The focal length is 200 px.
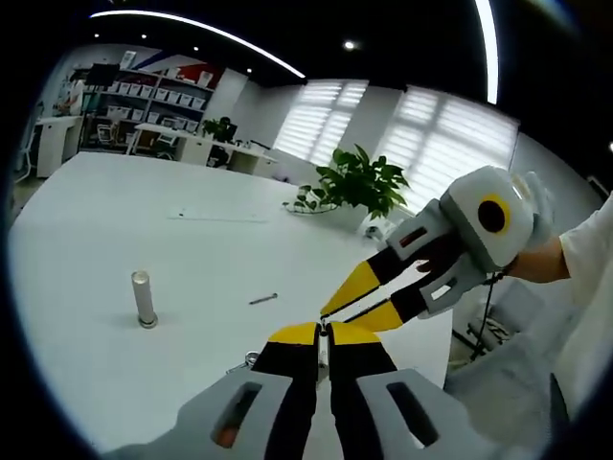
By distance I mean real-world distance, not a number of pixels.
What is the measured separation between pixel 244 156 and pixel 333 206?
10.456 ft

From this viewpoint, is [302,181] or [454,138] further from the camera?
[302,181]

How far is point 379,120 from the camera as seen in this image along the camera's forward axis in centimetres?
254.3

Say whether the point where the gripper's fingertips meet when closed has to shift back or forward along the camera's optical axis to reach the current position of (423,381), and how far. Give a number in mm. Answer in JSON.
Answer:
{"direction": "back", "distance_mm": 69}

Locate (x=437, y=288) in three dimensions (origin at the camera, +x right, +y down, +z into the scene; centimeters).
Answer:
(8.4, 4.0, 12.4)

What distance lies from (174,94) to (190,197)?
5.03 metres

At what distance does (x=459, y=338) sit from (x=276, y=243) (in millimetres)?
2505

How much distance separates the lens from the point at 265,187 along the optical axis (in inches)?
38.52

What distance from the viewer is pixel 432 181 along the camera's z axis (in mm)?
2123

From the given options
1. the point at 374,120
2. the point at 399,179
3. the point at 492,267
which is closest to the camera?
the point at 492,267

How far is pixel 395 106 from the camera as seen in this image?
237.6 centimetres

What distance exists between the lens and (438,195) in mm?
2080

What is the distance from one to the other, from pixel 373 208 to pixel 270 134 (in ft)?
14.10

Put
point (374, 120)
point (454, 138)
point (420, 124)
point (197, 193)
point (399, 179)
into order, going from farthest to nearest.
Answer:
1. point (374, 120)
2. point (420, 124)
3. point (454, 138)
4. point (399, 179)
5. point (197, 193)

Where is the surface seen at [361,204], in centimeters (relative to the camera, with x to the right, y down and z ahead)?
(16.9, -11.9, 80.6)

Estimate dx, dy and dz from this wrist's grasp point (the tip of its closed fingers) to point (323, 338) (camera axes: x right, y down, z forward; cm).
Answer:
(0.1, 8.7, 13.8)

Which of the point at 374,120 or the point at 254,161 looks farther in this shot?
the point at 254,161

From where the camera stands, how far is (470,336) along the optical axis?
164.4 centimetres

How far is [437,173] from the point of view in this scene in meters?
2.08

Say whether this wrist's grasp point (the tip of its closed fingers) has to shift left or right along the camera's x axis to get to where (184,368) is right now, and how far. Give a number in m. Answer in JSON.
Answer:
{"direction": "left", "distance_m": 0.134}

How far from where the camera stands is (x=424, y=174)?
2187 millimetres

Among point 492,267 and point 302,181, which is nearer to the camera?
point 492,267

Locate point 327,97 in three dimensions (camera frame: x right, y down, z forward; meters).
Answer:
(0.134, -2.647, 3.272)

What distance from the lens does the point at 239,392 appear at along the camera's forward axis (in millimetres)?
45

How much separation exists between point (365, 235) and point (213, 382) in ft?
2.87

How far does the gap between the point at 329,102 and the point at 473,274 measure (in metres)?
3.99

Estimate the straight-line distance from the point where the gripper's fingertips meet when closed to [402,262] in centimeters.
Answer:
7.0
